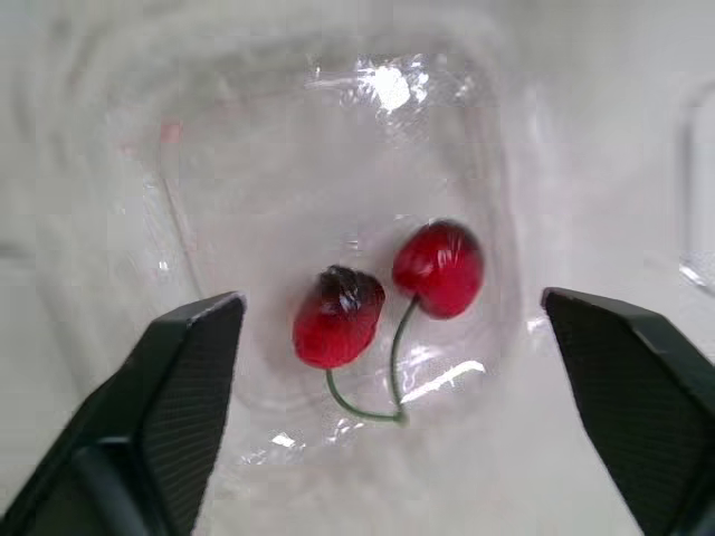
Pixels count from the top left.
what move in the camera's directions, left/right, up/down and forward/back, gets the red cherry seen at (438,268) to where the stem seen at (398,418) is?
Left 0.011 metres, down 0.054 metres, forward 0.018 metres.
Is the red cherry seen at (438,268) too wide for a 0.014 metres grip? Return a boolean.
True
